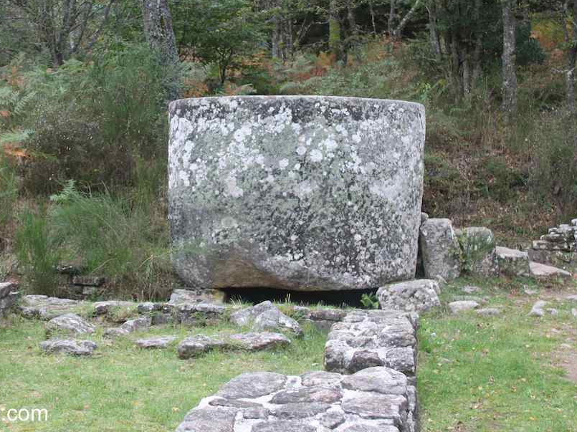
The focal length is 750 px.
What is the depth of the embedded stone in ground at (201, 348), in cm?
546.1
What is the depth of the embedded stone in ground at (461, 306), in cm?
707.4
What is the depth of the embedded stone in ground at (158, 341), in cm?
573.4
